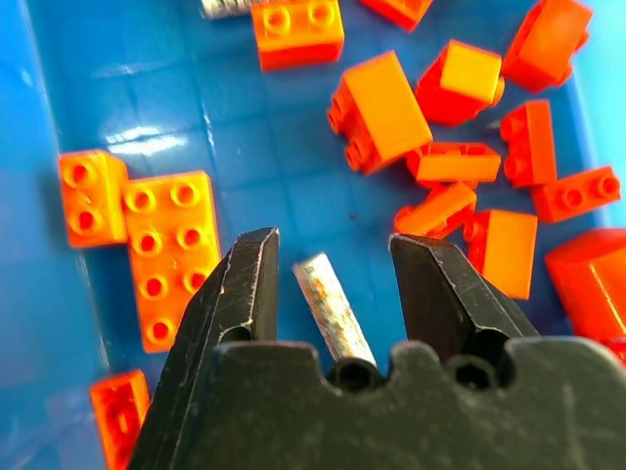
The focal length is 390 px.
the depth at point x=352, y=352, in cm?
Looking through the camera, point x=352, y=352 is about 13.9 centimetres away.
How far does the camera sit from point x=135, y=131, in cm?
Point x=135, y=131 lies at roughly 14.2 centimetres from the camera.
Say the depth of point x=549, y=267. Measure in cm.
From the lens, point x=549, y=267 is about 14.7 centimetres away.
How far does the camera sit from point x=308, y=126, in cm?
Point x=308, y=126 lies at roughly 14.9 centimetres from the camera.
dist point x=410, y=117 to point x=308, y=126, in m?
The estimated distance from point x=308, y=126 to point x=410, y=117 is 0.042 metres.
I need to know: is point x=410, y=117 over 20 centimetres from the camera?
no
